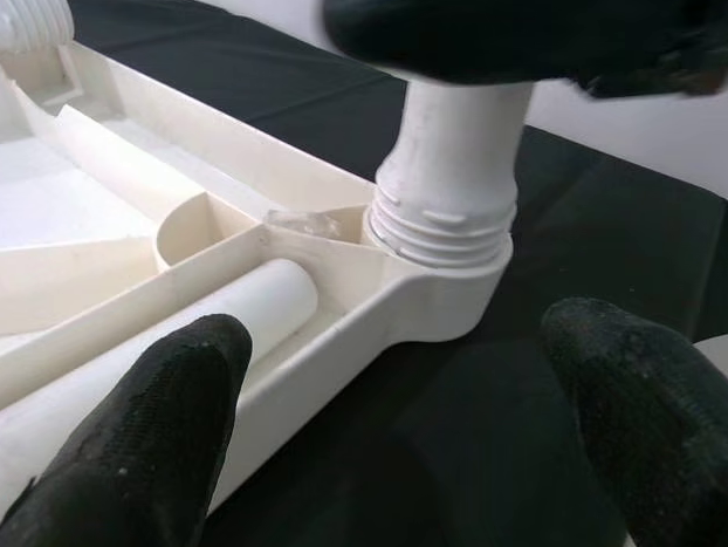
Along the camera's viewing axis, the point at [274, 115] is 14.3 inches out.
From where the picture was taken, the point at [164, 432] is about 2.5 inches away.
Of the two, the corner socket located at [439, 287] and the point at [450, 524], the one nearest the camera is the point at [450, 524].
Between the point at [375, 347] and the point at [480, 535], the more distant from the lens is the point at [375, 347].
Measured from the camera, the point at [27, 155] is 11.0 inches away.
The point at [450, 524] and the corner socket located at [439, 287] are 3.1 inches apart.
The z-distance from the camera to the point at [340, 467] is 6.0 inches.
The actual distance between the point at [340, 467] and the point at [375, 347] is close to 1.7 inches.
